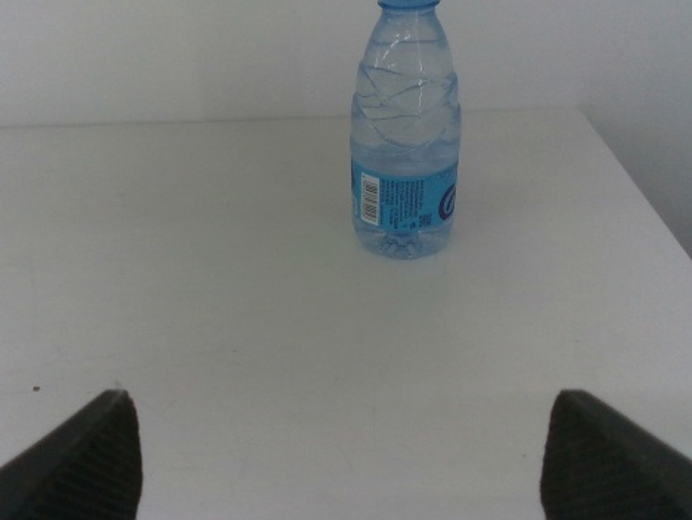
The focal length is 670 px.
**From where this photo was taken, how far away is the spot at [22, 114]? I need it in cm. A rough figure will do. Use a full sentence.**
Measured from the camera, the spot at [22, 114] is 62 cm away.

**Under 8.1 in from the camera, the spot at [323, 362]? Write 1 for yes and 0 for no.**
0

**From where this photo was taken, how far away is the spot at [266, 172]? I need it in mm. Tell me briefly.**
The spot at [266, 172] sits 532 mm from the camera.

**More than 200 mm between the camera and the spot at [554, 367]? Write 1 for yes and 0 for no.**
1

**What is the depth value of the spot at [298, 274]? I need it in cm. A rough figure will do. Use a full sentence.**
The spot at [298, 274] appears at a camera distance of 42 cm.

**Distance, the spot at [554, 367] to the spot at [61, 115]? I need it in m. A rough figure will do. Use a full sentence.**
The segment joining the spot at [554, 367] and the spot at [61, 115] has a length of 0.50 m.

